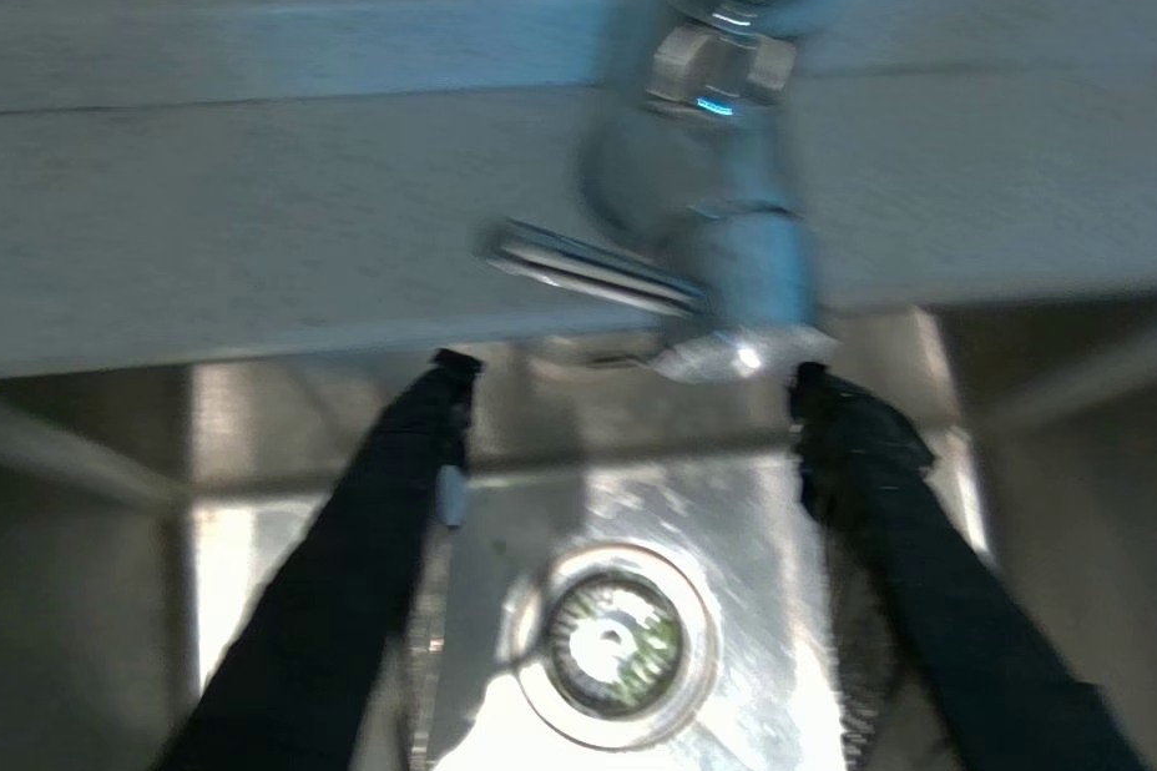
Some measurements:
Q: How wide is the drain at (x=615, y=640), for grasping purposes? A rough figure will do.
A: 11 cm.
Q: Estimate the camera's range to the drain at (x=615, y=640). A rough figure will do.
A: 46 cm.
